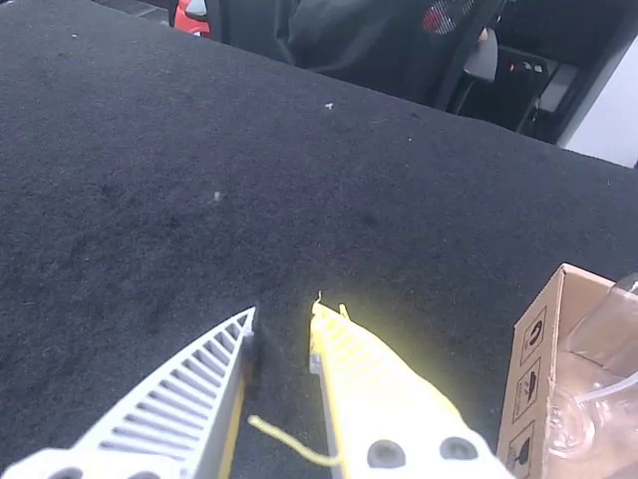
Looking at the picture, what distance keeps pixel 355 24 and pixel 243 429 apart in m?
0.483

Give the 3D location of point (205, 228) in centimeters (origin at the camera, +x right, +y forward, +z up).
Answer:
(-6.4, 28.0, 0.3)

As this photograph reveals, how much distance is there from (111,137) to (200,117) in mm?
70

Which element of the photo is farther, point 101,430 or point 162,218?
point 162,218

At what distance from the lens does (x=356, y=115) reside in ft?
1.302

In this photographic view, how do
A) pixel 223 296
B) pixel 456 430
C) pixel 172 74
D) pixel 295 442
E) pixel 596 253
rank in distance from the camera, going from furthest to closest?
1. pixel 172 74
2. pixel 596 253
3. pixel 223 296
4. pixel 295 442
5. pixel 456 430

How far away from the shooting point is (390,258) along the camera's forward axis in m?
0.283

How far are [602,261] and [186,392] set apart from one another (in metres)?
0.306

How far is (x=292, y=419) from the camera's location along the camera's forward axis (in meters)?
0.207

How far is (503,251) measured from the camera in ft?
0.986

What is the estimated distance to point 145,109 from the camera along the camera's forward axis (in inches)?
14.17

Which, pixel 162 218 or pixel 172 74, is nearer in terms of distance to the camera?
pixel 162 218

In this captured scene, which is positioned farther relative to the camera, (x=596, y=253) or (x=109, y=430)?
(x=596, y=253)

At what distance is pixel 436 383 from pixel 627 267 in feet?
0.578

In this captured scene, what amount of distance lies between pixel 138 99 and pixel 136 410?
329 mm

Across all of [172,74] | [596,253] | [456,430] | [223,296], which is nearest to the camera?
[456,430]

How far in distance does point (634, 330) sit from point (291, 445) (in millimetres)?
173

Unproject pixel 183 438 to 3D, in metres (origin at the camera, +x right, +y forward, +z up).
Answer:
(-0.023, 0.085, -0.038)

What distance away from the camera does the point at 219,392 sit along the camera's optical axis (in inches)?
3.87

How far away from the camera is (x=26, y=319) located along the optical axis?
223 millimetres

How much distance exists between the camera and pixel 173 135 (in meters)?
0.341

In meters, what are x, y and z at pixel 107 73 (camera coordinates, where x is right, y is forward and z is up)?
(-0.172, 0.389, 0.137)

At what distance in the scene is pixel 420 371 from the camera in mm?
231
